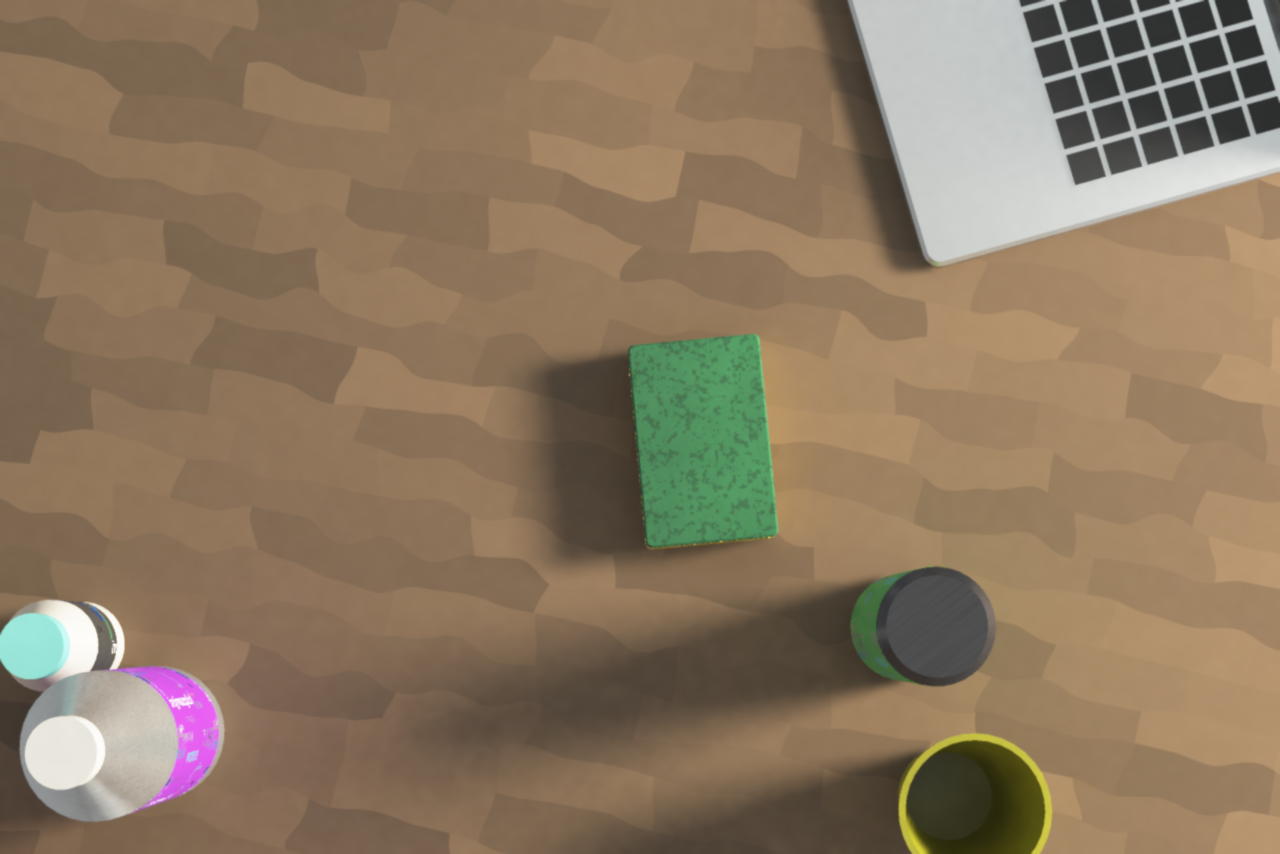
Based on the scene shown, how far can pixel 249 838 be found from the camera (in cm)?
114.0

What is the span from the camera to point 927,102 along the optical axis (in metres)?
1.160

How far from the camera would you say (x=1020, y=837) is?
1.072 m

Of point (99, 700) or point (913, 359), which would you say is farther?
point (913, 359)

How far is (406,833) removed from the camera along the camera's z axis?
1.140 m

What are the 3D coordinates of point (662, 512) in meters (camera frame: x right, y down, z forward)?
(0.011, 0.042, 1.126)

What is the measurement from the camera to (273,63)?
3.854 ft

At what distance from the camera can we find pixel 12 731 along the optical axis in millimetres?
1145

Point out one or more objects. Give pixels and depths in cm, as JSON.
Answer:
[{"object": "bottle", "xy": [120, 740], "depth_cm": 98.3}, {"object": "sponge", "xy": [702, 441], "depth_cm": 113.0}]

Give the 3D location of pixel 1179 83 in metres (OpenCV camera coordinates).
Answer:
(0.272, -0.173, 1.161)

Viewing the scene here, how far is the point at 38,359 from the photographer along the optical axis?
116.1 cm

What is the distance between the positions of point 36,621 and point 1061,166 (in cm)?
54.5

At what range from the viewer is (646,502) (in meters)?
1.127

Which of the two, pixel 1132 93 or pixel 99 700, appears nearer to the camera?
pixel 99 700

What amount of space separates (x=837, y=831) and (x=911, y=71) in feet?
1.254

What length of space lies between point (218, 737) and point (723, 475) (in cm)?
27.9

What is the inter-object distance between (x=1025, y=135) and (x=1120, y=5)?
83 mm
